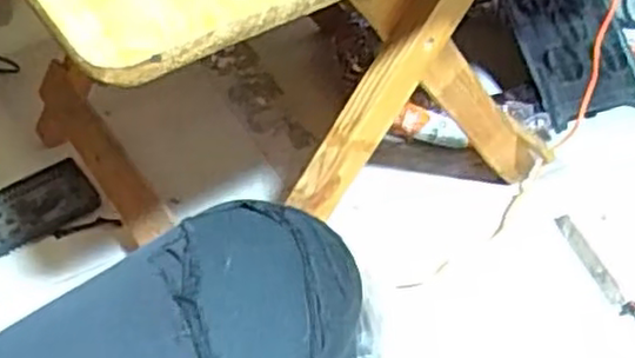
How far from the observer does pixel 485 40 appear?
4.129 feet

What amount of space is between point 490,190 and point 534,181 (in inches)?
2.17

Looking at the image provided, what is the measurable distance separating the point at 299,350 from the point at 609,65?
0.873m

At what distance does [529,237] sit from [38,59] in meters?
0.817

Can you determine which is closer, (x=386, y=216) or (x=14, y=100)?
(x=386, y=216)

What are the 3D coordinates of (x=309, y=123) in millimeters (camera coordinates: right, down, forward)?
(-12, -79, 1132)

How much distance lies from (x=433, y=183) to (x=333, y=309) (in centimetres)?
66.6

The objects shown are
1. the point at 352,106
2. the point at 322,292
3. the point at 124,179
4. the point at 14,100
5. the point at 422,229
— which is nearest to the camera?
the point at 322,292

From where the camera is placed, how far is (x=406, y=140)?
1.104 metres

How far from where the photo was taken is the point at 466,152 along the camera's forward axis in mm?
1095

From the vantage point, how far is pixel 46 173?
1040mm

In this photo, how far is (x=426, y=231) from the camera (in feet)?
3.299

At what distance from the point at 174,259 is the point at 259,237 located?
0.047 metres

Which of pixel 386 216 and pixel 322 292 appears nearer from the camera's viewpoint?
pixel 322 292

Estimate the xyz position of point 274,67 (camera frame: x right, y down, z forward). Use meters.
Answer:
(-0.065, -0.166, 1.189)

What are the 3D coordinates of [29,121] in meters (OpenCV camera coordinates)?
(-0.441, -0.087, 1.181)

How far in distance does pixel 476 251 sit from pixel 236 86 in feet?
1.391

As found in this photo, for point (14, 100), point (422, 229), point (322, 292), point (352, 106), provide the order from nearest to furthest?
point (322, 292)
point (352, 106)
point (422, 229)
point (14, 100)

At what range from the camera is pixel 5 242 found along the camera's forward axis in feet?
3.193

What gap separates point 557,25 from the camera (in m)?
1.094

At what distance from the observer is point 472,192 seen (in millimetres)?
1055

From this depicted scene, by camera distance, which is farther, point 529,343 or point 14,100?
point 14,100

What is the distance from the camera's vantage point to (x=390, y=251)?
987 mm
